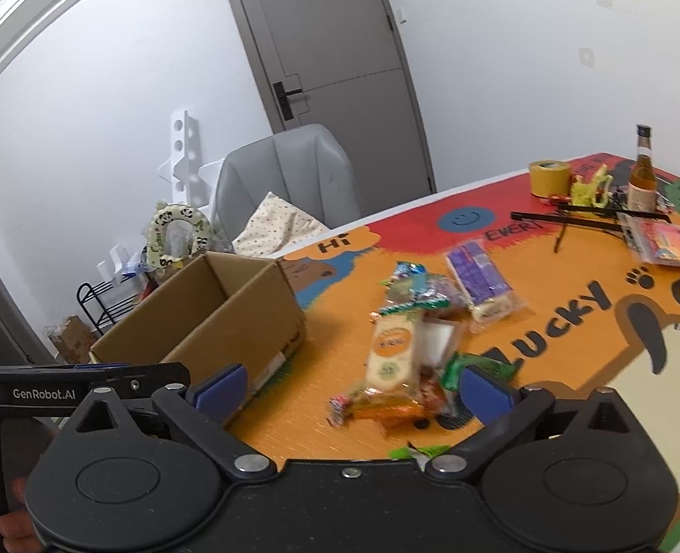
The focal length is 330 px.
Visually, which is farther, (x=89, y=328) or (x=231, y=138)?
(x=89, y=328)

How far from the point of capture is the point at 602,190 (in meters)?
0.395

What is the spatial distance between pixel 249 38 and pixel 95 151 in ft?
3.761

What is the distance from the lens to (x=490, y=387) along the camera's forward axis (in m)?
0.100

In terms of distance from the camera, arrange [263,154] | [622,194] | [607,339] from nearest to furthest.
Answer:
[607,339] < [622,194] < [263,154]

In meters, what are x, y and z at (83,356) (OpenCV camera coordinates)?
(-1.949, 0.585, 1.945)

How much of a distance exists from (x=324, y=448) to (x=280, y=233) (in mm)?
883

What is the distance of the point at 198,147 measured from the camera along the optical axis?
68.47 inches

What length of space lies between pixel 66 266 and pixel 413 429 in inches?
101.83

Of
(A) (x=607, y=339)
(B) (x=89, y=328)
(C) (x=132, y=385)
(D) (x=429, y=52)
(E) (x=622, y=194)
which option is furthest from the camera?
(B) (x=89, y=328)

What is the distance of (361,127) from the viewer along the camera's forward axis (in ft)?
6.153

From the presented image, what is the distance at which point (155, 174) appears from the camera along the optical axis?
1.739 meters

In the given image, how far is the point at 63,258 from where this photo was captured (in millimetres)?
1796

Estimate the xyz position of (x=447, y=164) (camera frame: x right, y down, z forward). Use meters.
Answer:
(0.612, -0.649, 1.792)

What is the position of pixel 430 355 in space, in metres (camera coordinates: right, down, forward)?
(0.076, 0.066, 0.271)

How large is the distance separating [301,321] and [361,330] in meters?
0.067

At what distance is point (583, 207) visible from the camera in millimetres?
406

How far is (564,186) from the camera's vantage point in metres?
0.464

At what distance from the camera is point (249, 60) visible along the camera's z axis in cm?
156.3

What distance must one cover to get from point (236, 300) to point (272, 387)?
10.2 cm

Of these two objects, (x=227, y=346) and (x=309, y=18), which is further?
(x=309, y=18)

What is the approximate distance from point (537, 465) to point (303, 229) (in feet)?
3.487
